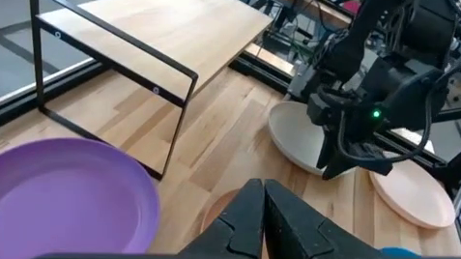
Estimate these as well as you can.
<question>whats the distance to the purple plate seen at (x=60, y=197) from the gripper fingers
(Unit: cm)</question>
<answer>Around 33.3 centimetres to the purple plate seen at (x=60, y=197).</answer>
